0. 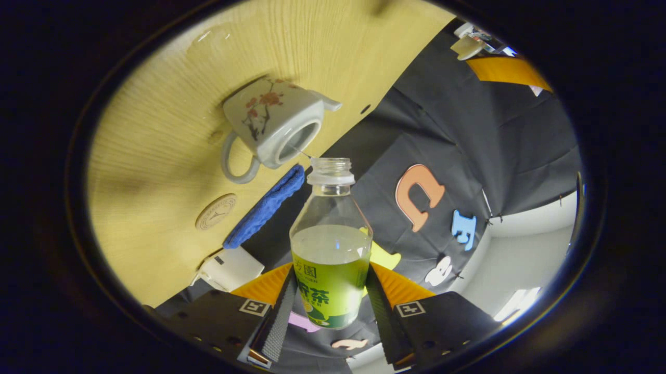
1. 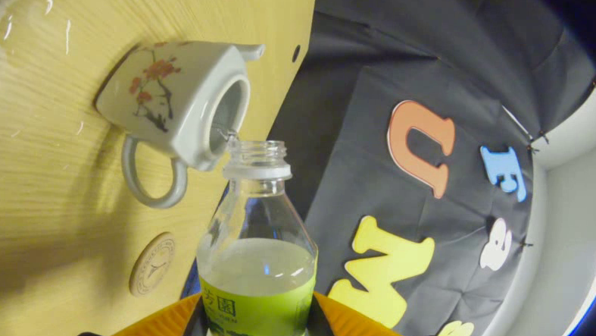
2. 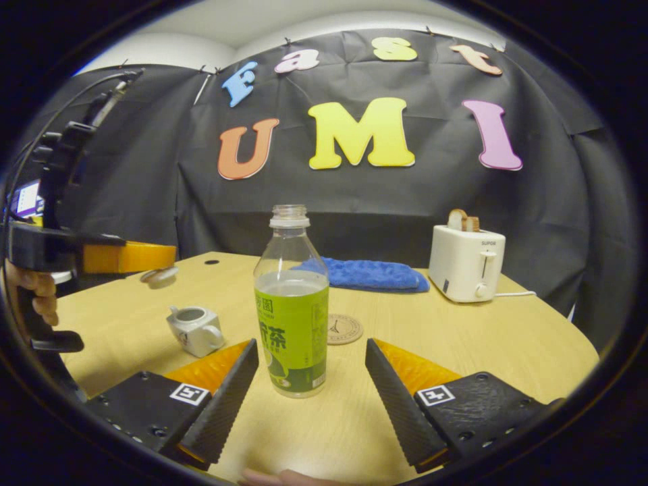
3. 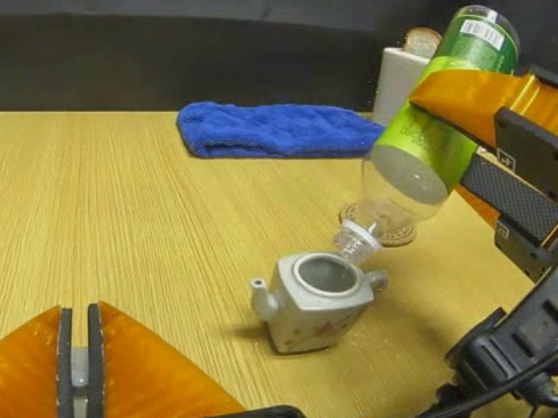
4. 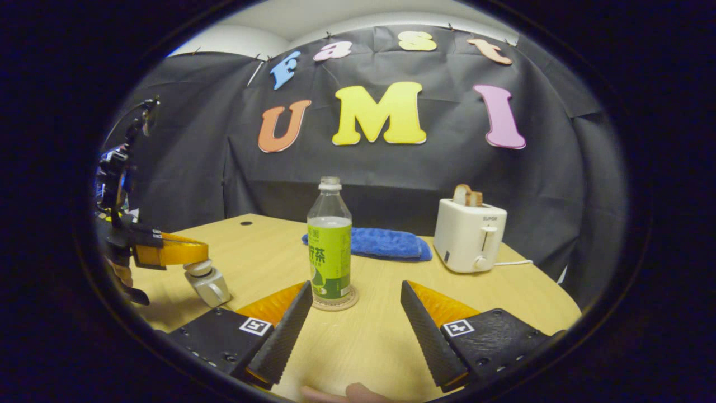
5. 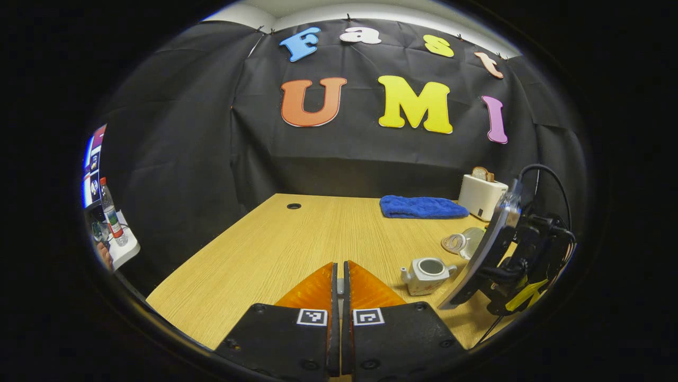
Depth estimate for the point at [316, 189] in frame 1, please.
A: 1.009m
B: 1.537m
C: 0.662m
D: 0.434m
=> C
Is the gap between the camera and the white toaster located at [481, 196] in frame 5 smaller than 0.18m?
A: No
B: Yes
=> A
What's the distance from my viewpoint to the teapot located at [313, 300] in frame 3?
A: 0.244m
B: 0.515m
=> A
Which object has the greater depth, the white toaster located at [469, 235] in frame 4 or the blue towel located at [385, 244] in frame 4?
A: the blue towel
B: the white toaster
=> A
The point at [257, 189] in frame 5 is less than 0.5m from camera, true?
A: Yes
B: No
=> B
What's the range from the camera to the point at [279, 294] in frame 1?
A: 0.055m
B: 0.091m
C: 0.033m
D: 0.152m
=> B
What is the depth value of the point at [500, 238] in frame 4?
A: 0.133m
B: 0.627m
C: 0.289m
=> C
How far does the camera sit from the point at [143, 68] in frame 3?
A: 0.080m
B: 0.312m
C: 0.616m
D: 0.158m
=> C
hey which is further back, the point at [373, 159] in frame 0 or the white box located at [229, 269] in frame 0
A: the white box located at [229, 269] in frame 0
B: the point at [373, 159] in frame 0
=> B
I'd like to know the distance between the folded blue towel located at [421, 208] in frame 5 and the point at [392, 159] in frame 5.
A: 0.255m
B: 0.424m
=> A
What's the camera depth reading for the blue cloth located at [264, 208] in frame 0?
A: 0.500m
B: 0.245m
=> A
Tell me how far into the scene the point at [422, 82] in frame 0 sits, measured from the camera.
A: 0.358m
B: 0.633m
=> B
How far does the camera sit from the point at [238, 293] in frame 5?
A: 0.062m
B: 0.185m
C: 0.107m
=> B
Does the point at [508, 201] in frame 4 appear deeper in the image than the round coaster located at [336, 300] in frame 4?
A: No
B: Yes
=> B
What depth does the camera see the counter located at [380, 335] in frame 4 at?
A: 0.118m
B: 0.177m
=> B
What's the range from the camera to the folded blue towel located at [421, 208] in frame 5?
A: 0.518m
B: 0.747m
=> A
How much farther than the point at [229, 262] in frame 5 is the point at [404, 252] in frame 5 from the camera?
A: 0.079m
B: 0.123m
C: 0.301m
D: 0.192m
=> A
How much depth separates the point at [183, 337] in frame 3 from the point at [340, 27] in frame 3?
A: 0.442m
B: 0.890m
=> A
